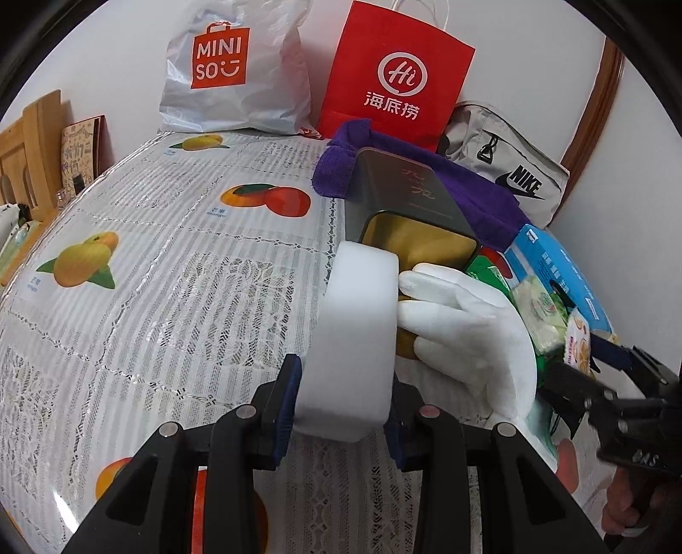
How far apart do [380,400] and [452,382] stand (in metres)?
0.090

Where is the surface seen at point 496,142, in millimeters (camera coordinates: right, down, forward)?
(301, -290, 362)

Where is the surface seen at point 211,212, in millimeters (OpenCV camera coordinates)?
(-103, -69, 191)

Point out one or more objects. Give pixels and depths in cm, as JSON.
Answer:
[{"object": "white sponge", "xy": [354, 337], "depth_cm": 9.0}, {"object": "white glove", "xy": [465, 333], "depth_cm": 12.6}]

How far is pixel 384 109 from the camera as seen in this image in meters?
0.357

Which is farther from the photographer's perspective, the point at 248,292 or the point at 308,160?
the point at 308,160

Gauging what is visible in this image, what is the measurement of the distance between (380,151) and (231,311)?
18.5cm

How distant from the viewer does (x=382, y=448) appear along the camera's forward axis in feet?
0.363

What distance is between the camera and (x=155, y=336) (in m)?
0.115

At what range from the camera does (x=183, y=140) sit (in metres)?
0.277

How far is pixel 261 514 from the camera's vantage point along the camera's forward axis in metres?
0.078

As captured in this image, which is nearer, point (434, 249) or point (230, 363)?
point (230, 363)

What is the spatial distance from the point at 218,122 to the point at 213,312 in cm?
33.2

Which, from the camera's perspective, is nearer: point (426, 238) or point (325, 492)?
point (325, 492)

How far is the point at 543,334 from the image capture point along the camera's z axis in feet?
0.435

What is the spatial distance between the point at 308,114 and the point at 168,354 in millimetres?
431

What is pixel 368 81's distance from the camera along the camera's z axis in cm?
31.8

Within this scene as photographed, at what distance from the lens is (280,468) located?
94 millimetres
